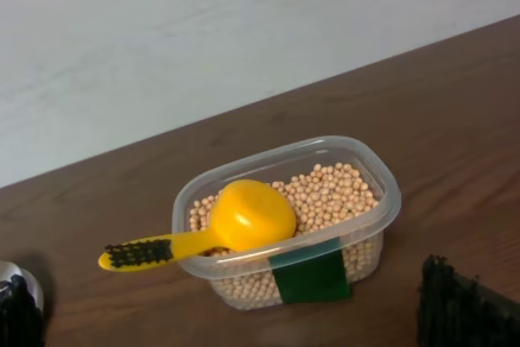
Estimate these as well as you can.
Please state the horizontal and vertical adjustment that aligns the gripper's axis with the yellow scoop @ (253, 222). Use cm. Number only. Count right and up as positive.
[+2.4, -7.1]
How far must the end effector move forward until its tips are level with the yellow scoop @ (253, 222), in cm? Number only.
15.7
